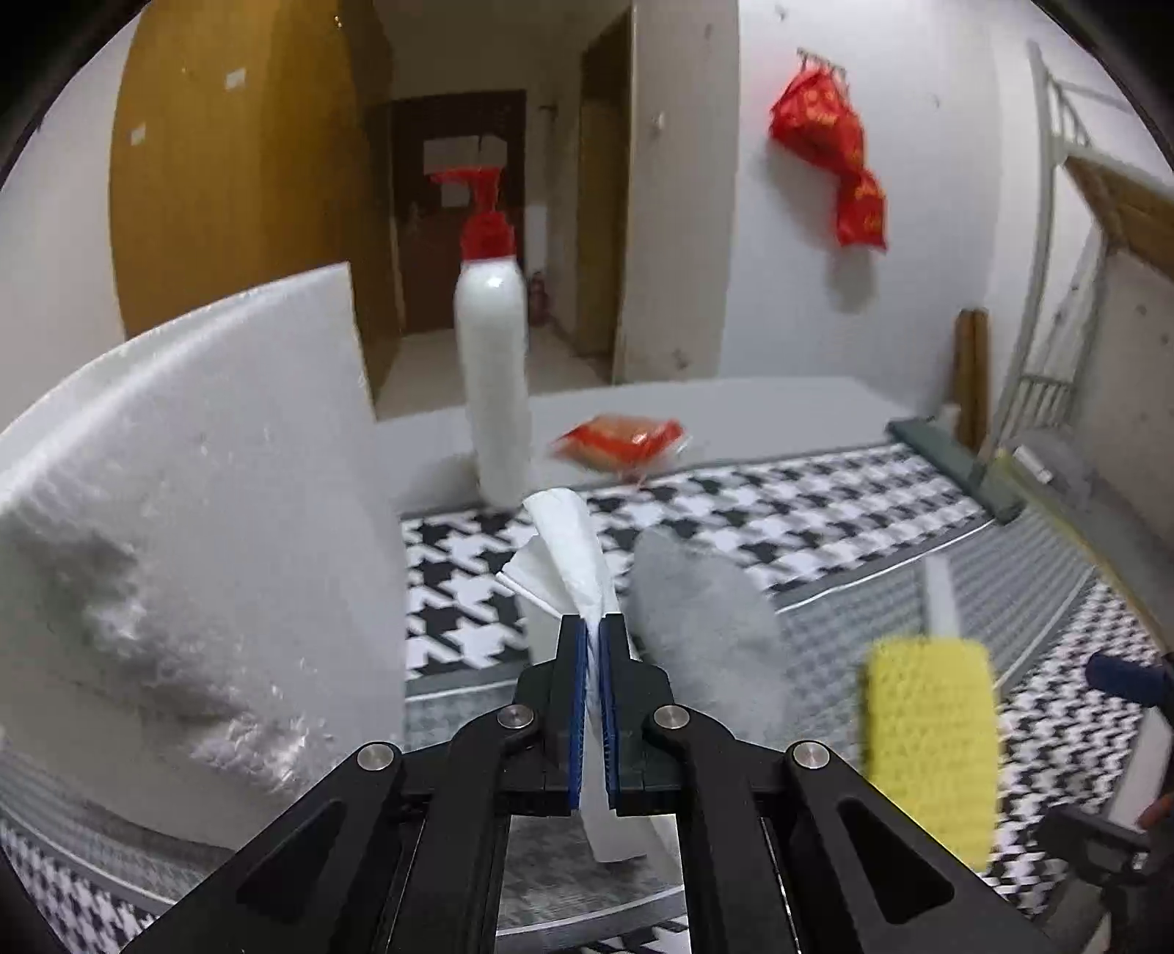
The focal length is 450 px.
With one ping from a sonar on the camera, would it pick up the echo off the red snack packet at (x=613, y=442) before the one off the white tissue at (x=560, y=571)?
No.
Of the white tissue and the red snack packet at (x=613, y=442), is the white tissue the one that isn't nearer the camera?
No.
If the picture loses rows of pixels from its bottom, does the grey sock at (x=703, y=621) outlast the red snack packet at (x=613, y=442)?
No.
